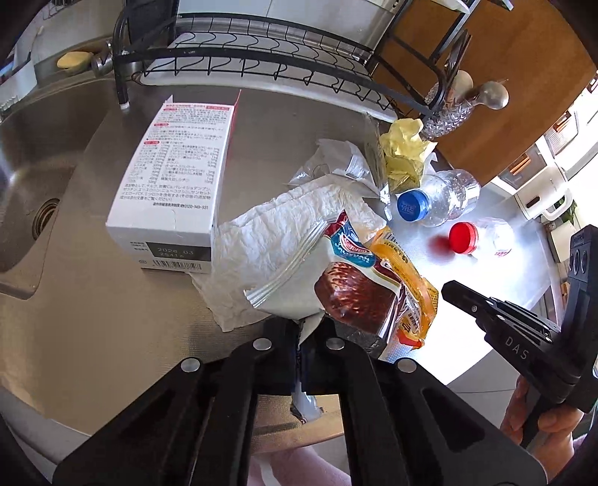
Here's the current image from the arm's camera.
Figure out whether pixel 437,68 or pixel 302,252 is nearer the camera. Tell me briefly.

Pixel 302,252 is nearer the lens.

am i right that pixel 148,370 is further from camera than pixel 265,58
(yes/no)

No.

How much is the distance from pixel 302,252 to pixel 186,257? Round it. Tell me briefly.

Roughly 3 inches in a straight line.

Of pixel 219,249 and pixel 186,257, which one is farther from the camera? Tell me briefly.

Farther: pixel 219,249

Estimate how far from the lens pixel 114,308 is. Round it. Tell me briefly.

Approximately 5 inches.

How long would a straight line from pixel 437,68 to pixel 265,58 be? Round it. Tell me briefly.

It comes to 10 inches.

